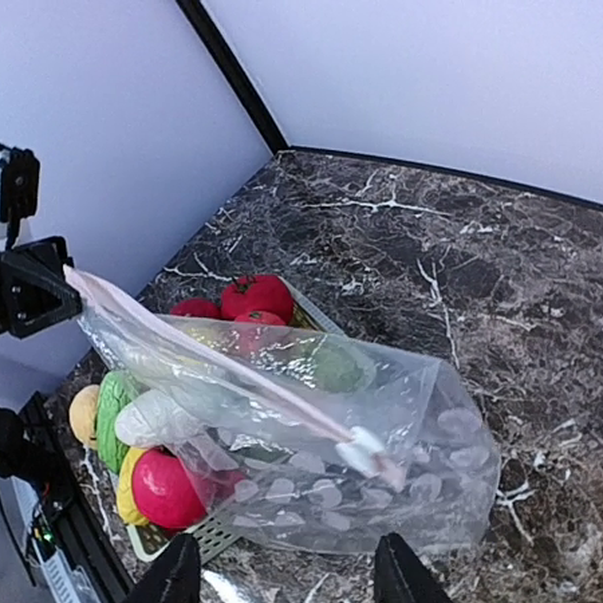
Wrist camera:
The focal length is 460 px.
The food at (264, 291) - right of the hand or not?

no

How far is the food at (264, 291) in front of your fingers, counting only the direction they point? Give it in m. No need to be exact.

about 0.38 m

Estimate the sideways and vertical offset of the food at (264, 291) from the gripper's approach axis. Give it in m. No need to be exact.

0.02 m to the left; 0.09 m down

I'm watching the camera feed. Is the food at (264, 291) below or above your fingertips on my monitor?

above

